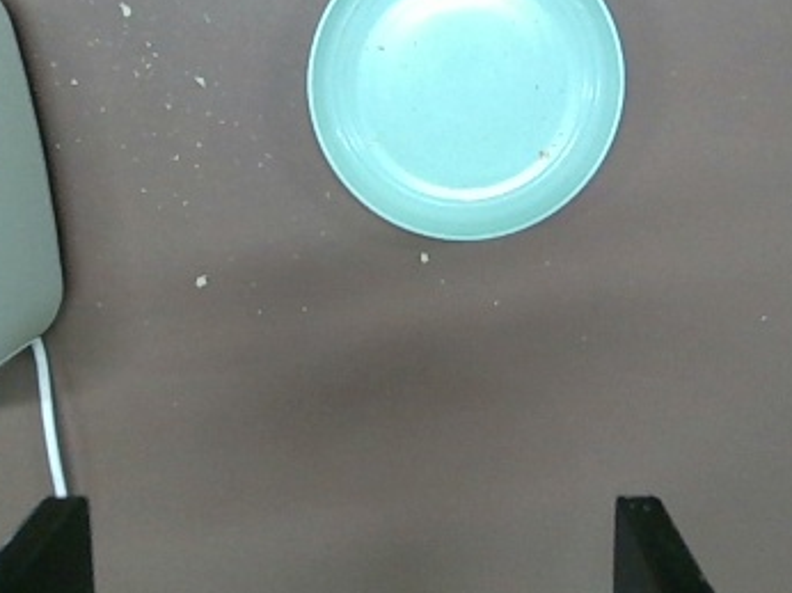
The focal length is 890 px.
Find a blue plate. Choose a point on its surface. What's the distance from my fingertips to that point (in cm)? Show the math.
Where the fingertips would meet: at (356, 514), depth: about 16.4 cm
Blue plate: at (468, 60), depth: about 57.0 cm
Forward = object depth - fingertip depth = 57.0 - 16.4 = 40.6 cm
Right of the fingertips: about 4.6 cm
Down from the fingertips: about -13.8 cm
Straight-line distance = sqrt(forward^2 + right^2 + down^2) = sqrt(40.6^2 + 4.6^2 + (-13.8)^2) = 43.1 cm
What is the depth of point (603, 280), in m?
0.60
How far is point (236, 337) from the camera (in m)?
0.60
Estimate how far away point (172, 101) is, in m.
0.58
